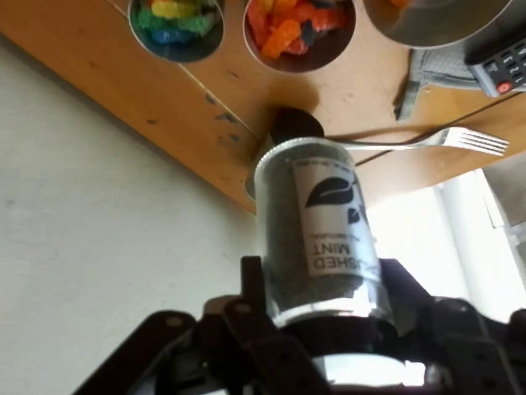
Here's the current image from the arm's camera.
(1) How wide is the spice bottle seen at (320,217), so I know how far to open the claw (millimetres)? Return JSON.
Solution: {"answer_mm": 37}
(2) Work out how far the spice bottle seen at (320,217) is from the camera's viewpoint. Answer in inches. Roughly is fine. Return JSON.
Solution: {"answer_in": 6}
